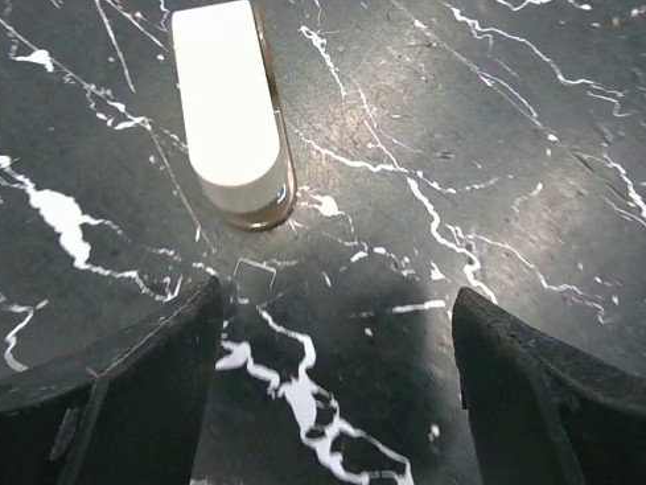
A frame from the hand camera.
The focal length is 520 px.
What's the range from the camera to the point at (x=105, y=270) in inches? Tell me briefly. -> It's 6.6 inches away.
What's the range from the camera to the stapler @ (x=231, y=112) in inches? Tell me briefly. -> It's 5.0 inches away.
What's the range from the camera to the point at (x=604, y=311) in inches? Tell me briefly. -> It's 6.8 inches away.
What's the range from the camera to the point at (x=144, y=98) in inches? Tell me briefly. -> It's 6.7 inches away.
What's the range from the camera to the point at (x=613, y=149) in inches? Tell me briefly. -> It's 6.8 inches away.
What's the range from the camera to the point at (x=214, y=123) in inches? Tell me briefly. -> It's 4.9 inches away.
